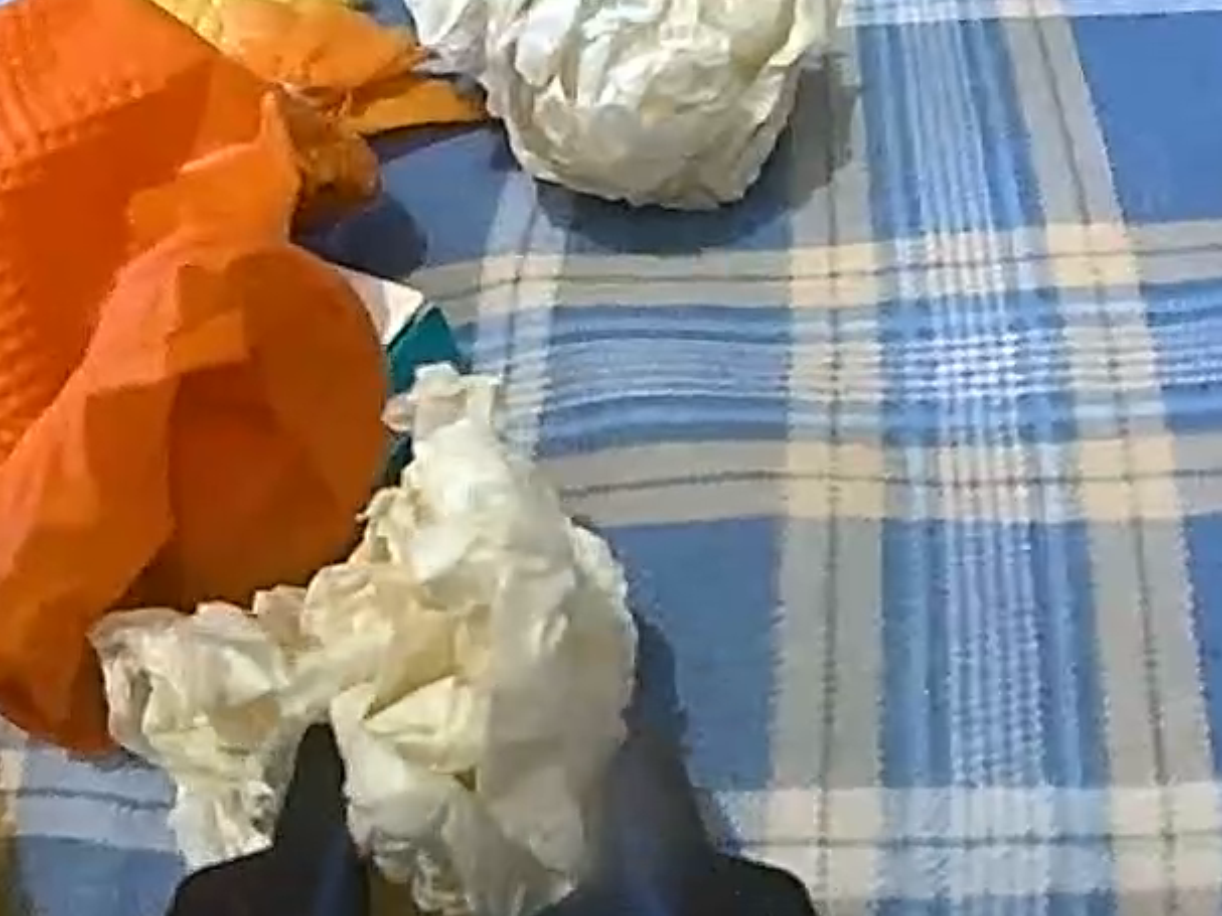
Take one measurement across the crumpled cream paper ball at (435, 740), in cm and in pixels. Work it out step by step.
True size ≈ 3.8 cm
Edges: (310, 582), (561, 900)
Size in the image = sqrt((561 - 310)^2 + (900 - 582)^2) = 405 px
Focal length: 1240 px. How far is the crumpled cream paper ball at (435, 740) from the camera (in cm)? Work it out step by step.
Depth = focal length * true size / size in the image = 1240 * 3.8 / 405 = 11.6 cm
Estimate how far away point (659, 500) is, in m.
0.160
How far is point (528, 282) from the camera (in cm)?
19.0
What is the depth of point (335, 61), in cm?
21.2
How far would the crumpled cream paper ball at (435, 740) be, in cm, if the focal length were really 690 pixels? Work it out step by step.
Depth = focal length * true size / size in the image = 690 * 3.8 / 405 = 6.5 cm
